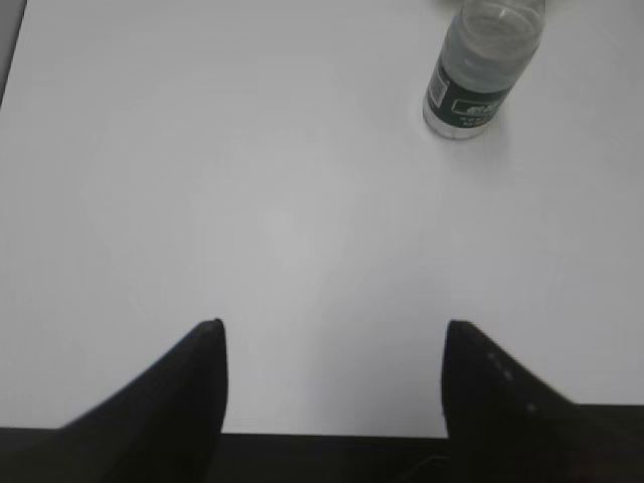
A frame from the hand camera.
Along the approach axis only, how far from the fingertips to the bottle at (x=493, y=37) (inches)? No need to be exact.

about 9 inches

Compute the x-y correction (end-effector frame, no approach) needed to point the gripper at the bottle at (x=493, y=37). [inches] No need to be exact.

right: 4 inches and up: 3 inches

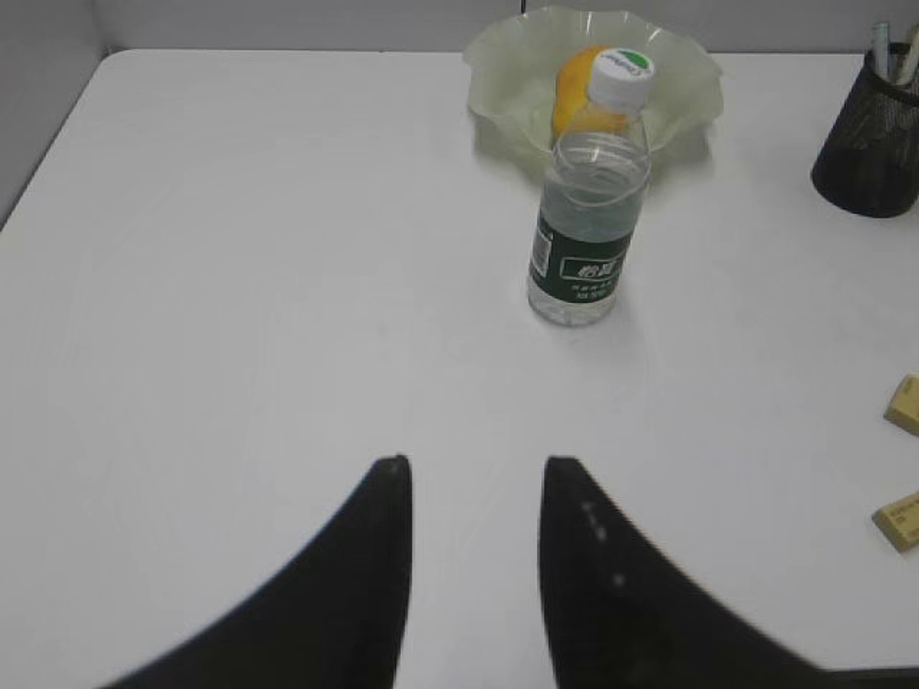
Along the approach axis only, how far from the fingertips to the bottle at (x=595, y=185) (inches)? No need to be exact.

about 11 inches

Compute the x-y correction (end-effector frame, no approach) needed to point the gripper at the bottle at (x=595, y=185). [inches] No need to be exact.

right: 3 inches and up: 0 inches

